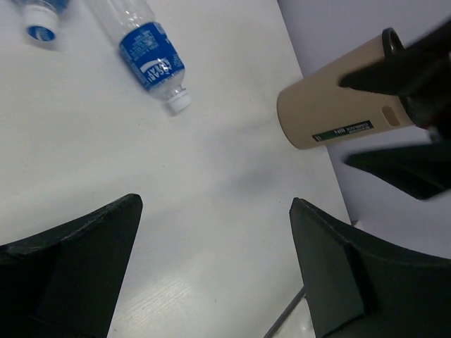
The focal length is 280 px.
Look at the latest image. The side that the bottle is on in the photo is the left.
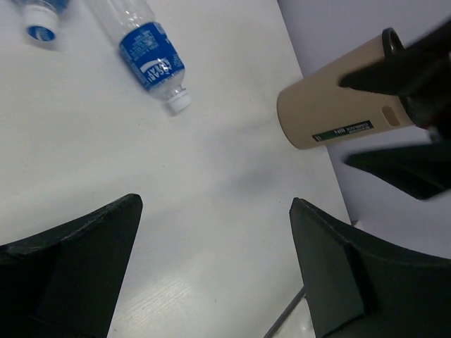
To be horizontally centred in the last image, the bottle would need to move right.
